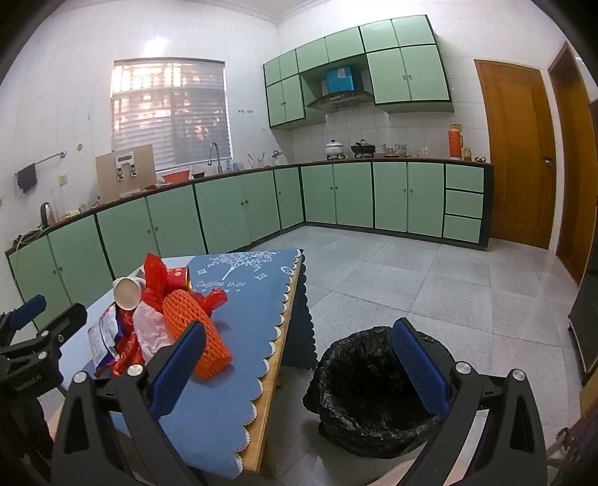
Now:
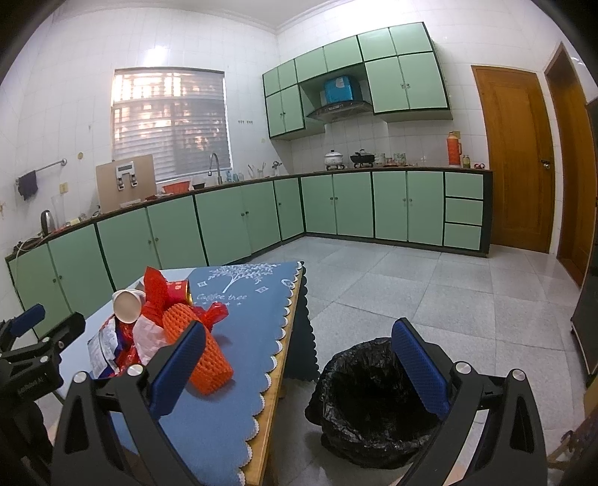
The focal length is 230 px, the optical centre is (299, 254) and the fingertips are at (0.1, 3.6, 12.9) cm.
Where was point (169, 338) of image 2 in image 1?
[168, 324]
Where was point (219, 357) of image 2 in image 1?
[218, 341]
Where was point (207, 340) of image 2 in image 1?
[207, 327]
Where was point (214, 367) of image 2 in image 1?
[213, 352]
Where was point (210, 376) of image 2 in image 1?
[209, 361]
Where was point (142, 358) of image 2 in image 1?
[142, 344]
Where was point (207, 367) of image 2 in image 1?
[206, 351]
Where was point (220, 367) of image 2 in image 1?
[219, 352]
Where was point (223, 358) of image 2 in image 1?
[222, 343]
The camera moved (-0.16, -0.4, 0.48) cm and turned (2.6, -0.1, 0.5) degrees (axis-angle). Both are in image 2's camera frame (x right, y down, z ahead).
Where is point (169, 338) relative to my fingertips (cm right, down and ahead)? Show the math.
Same point in image 1: (168, 324)
Lens distortion: too large to triangulate
Depth ≈ 26.5 cm
Right of the camera ≈ -18.0 cm
Down from the camera ≈ 11.6 cm
From the fingertips = (right, down, depth) - fingertips = (-18.0, 11.6, 26.5) - (0.1, 3.6, 12.9) = (-18.1, 8.0, 13.6) cm
Is that point where the fingertips would close? no
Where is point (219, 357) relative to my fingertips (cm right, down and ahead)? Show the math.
Same point in image 1: (218, 341)
Lens distortion: too large to triangulate
Depth ≈ 25.5 cm
Right of the camera ≈ -10.1 cm
Down from the camera ≈ 12.9 cm
From the fingertips = (right, down, depth) - fingertips = (-10.1, 12.9, 25.5) - (0.1, 3.6, 12.9) = (-10.2, 9.3, 12.6) cm
Is that point where the fingertips would close? no
